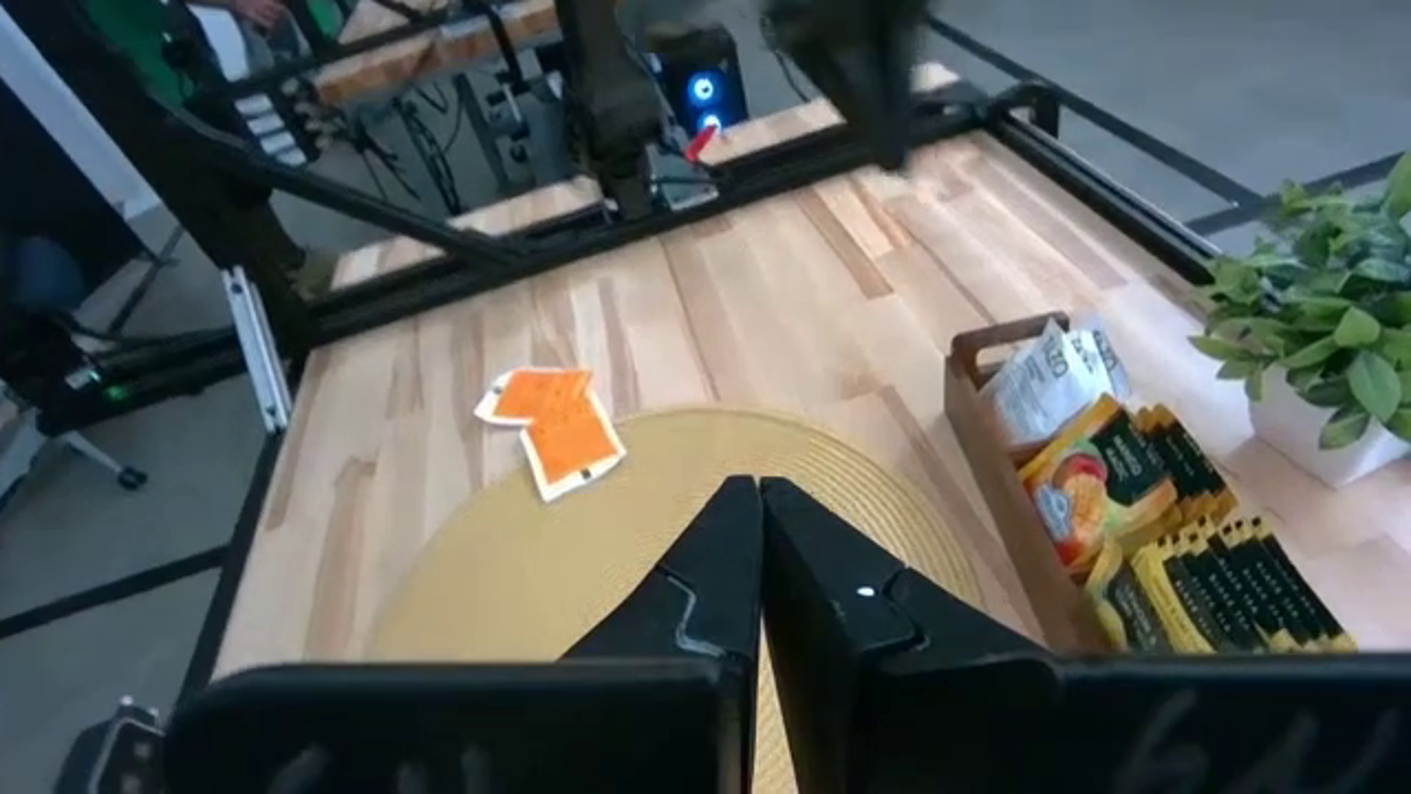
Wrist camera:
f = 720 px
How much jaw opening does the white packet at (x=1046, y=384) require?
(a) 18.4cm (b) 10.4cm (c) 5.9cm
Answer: c
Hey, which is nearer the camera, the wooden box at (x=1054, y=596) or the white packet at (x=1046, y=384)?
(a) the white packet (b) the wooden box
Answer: b
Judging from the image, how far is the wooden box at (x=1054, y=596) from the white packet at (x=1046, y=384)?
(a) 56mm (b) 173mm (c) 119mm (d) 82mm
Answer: c
